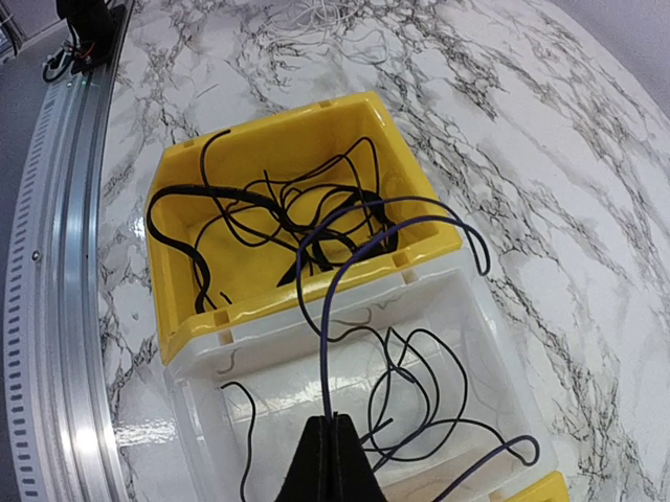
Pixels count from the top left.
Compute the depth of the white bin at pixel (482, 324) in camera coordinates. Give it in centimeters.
approximately 15.5 cm
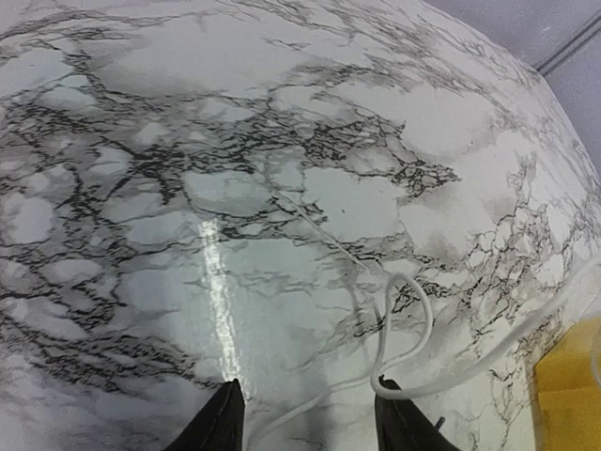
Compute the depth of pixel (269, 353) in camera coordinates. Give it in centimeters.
approximately 12.0 cm
